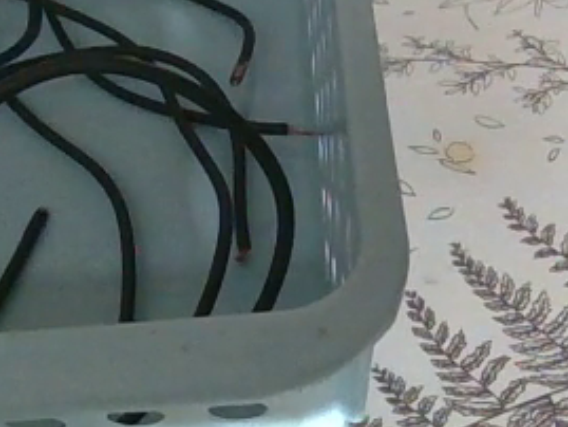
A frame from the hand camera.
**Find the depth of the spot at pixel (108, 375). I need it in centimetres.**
10.3 centimetres.

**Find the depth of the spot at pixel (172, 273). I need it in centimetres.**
19.6 centimetres.

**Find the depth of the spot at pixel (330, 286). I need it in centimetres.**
18.6 centimetres.

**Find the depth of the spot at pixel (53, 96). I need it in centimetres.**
23.6 centimetres.

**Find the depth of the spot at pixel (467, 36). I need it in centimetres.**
24.8 centimetres.

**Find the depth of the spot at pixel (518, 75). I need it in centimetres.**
23.6 centimetres.

